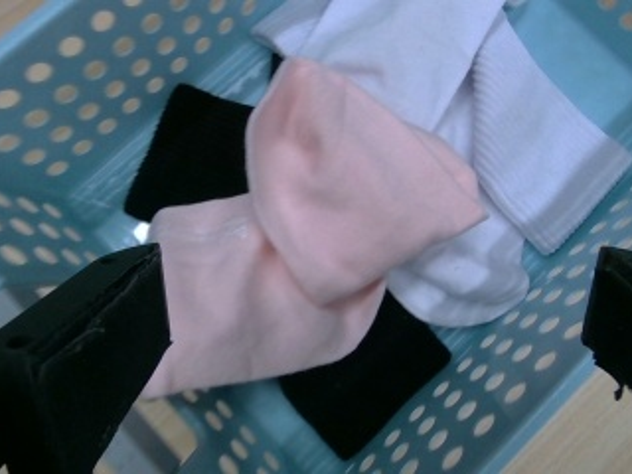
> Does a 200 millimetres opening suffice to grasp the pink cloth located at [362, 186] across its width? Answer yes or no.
yes
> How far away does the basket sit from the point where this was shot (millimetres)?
170 millimetres
